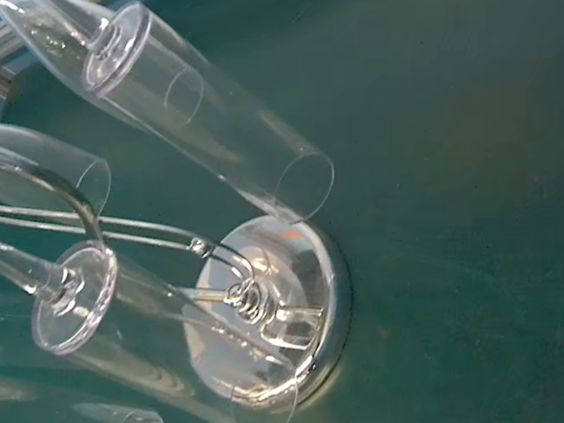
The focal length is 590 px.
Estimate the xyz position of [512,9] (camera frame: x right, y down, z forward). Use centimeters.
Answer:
(16.7, -13.9, 43.6)

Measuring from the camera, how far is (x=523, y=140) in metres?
0.397

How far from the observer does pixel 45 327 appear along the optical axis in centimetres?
22.1

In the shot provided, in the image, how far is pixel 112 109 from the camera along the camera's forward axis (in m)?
0.259

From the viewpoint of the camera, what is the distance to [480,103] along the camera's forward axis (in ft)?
1.396

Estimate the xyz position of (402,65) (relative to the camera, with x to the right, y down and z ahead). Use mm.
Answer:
(96, -111, 478)

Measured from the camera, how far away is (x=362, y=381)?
0.405 metres

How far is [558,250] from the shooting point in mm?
362

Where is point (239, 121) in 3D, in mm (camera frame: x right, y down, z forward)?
(-22, -43, 292)

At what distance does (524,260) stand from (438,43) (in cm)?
17.9

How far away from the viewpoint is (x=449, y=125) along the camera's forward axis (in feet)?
1.424

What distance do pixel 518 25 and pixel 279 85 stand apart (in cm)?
21.4

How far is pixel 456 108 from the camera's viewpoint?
17.11 inches

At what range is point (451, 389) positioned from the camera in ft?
1.216
